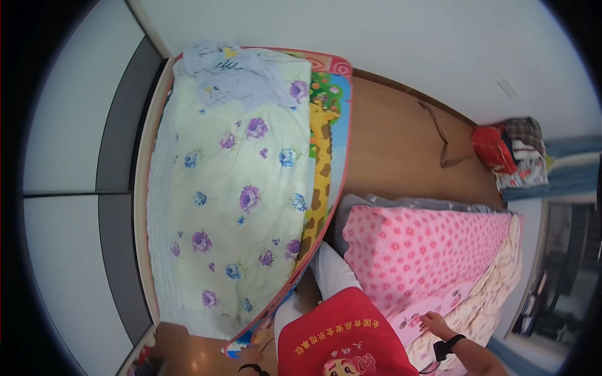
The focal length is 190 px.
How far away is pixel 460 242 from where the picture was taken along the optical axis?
68.6 cm

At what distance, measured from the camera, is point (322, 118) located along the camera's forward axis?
41.21 inches

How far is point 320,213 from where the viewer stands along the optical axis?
3.175ft

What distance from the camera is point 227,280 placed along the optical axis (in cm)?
91.9

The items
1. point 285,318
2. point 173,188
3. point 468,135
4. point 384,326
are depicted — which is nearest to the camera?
point 384,326

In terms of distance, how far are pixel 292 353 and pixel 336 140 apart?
991 millimetres

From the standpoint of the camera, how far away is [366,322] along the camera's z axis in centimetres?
45.4

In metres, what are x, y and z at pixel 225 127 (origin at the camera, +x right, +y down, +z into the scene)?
(-0.484, -0.364, 0.890)

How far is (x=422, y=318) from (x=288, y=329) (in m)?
0.45

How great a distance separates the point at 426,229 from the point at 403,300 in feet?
0.95

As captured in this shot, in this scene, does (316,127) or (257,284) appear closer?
(257,284)

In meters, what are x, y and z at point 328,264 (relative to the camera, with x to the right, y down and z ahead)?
(0.042, 0.273, 0.742)

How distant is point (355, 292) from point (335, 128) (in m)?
0.84

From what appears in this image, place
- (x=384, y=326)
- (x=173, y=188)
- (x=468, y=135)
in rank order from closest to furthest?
1. (x=384, y=326)
2. (x=173, y=188)
3. (x=468, y=135)

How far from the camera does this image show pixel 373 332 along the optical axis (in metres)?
0.42

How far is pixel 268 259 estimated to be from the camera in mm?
953

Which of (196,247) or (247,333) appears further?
(196,247)

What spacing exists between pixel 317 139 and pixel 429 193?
3.102 ft

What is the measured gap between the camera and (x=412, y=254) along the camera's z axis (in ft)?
2.01

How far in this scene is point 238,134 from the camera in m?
0.92

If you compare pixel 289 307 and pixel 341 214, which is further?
pixel 341 214

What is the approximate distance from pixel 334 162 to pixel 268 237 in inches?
20.75

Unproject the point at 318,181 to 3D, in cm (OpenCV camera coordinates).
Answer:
(0.7, -7.9, 101.5)
